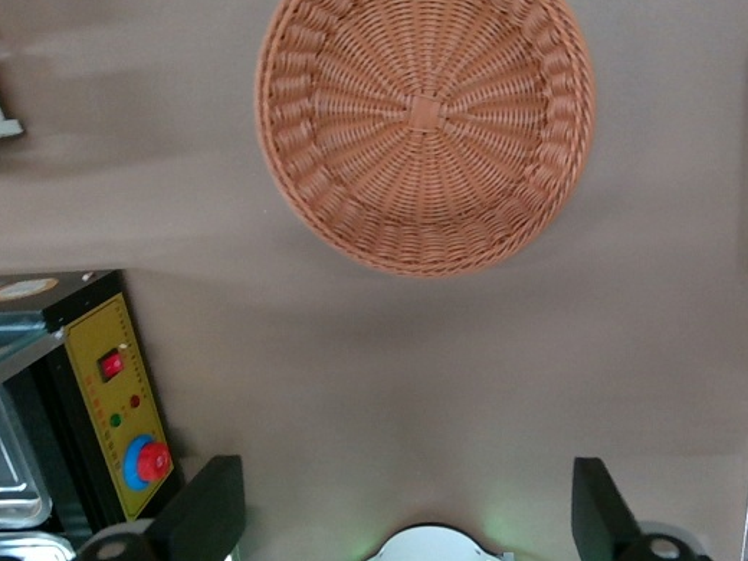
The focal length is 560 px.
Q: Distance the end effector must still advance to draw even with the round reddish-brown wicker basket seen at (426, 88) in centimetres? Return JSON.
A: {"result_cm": 37.9}
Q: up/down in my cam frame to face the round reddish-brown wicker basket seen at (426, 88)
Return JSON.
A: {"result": "up"}
